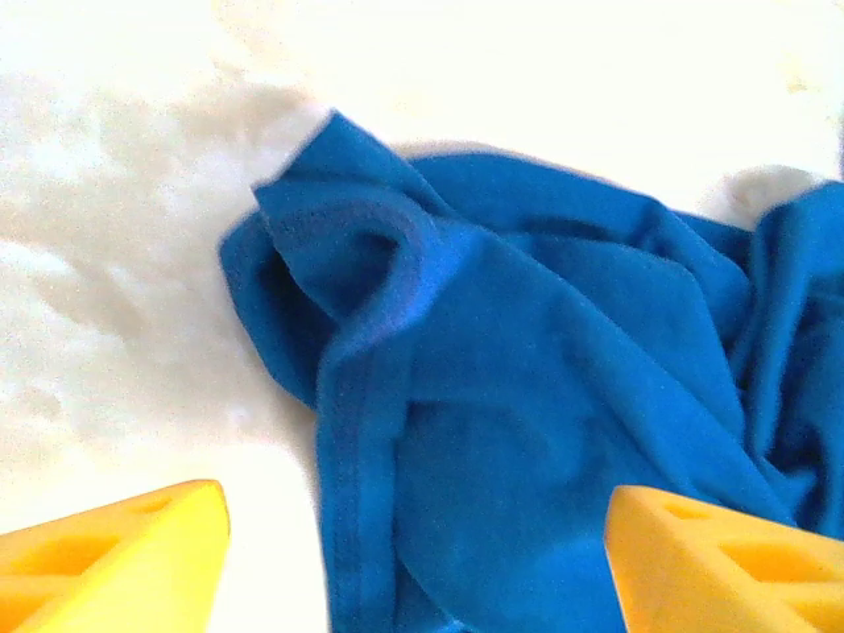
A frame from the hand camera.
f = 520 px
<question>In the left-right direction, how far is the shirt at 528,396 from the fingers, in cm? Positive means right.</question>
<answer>2.9</answer>
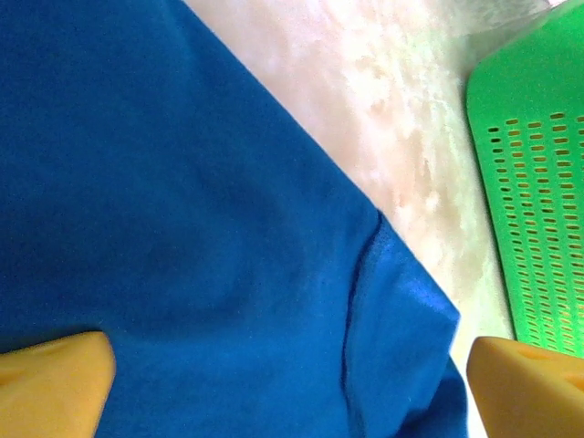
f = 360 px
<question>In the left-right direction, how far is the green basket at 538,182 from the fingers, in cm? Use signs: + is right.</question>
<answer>15.9</answer>
